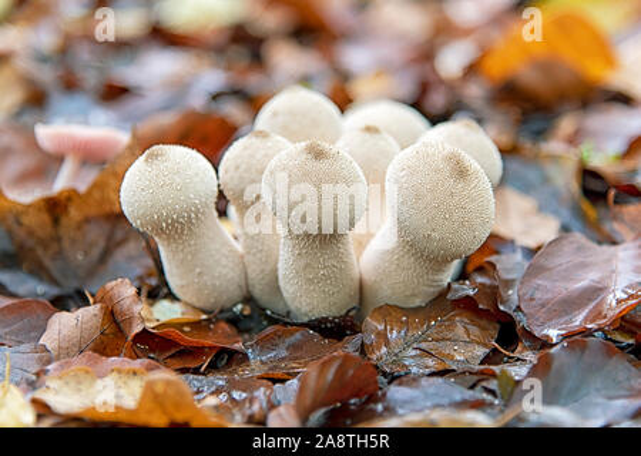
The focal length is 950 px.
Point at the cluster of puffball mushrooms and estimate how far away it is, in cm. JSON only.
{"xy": [321, 240], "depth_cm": 25.0}
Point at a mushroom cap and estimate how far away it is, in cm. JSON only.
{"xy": [440, 200], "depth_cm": 23.9}
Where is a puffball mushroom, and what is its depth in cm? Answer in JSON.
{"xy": [255, 213], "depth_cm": 27.0}
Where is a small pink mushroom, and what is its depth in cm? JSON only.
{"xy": [79, 147], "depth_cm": 32.9}
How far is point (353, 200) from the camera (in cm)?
24.0
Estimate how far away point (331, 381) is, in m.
0.22
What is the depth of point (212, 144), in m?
0.35
